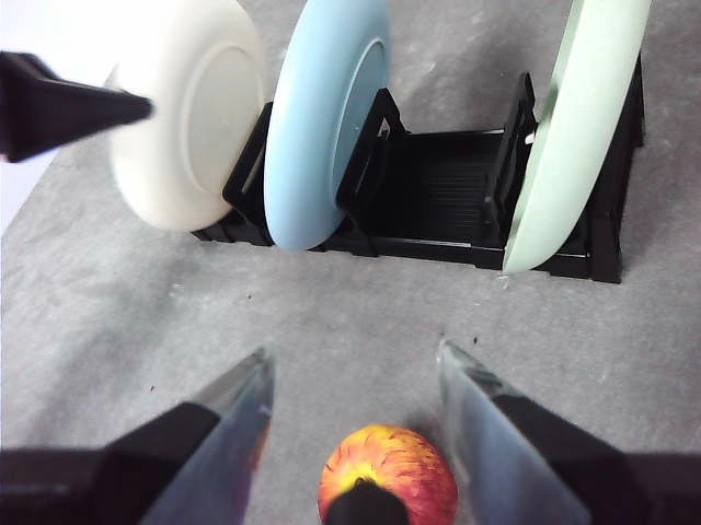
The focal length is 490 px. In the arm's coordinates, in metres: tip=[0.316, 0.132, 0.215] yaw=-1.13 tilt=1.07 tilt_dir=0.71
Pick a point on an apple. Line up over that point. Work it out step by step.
Apple: at (388, 456)
Spot straight below the gripper: (505, 498)
Gap right in the image ≈ -0.046 m
Gap up in the image ≈ 0.013 m
Image right, in the arm's axes = (cos(yaw), sin(yaw)) = (cos(-1.13), sin(-1.13)) = (0.427, -0.904)
Image up, in the arm's axes = (-sin(yaw), cos(yaw)) = (0.904, 0.427)
Move = gap right · image right + gap up · image up = -0.046 · (0.427, -0.904) + 0.013 · (0.904, 0.427) = (-0.008, 0.047) m
New position = tip + move = (0.316, 0.132) + (-0.008, 0.047) = (0.308, 0.179) m
Distance to move = √((-0.008)² + 0.047²) = 0.048 m
Lined up to begin with (within 0.02 m)? 0.048 ≥ 0.02, so no
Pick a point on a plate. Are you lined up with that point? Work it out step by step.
Plate: at (334, 71)
Spot straight below the gripper: (505, 498)
Gap right in the image ≈ -0.029 m
Gap up in the image ≈ 0.189 m
Image right, in the arm's axes = (cos(yaw), sin(yaw)) = (cos(-1.13), sin(-1.13)) = (0.427, -0.904)
Image up, in the arm's axes = (-sin(yaw), cos(yaw)) = (0.904, 0.427)
Move = gap right · image right + gap up · image up = -0.029 · (0.427, -0.904) + 0.189 · (0.904, 0.427) = (0.158, 0.107) m
New position = tip + move = (0.316, 0.132) + (0.158, 0.107) = (0.474, 0.239) m
Distance to move = √(0.158² + 0.107²) = 0.191 m
Lined up (within 0.02 m)? 0.191 ≥ 0.02, so no
